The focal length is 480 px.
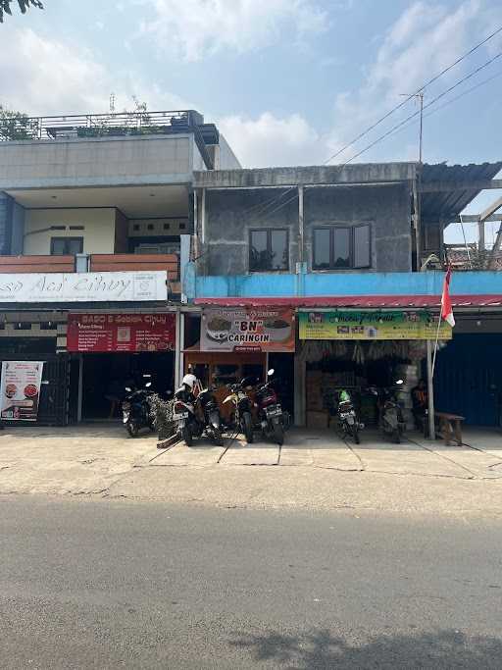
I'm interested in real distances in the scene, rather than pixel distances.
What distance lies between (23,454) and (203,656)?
784 cm

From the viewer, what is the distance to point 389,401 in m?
10.8

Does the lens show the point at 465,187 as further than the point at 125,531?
Yes

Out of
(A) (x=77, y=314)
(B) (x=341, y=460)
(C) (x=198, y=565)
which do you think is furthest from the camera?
(A) (x=77, y=314)

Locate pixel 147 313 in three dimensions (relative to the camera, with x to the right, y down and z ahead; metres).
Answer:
(-2.81, -0.59, 12.92)

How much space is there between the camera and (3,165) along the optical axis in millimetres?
15258

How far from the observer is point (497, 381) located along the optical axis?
13.7 metres

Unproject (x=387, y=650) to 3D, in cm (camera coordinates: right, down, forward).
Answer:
(83, 192, 290)

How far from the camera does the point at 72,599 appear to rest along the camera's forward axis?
350 centimetres

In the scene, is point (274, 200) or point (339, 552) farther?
point (274, 200)

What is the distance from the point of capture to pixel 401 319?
1087 cm

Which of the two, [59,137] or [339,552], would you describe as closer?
[339,552]

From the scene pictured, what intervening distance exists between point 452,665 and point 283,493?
3867mm

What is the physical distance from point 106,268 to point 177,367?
4021mm

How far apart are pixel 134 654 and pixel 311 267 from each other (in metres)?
12.7

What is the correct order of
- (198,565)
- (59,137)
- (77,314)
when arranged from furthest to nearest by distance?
(59,137) > (77,314) > (198,565)

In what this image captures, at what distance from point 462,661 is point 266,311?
29.5 feet

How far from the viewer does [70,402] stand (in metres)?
14.3

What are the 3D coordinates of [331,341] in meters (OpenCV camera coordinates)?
(2.06, 0.17, 12.11)

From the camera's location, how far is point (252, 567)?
13.4 ft

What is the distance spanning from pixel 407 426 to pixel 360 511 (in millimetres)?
6946

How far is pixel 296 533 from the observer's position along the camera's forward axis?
498 cm

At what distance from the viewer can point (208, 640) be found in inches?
118
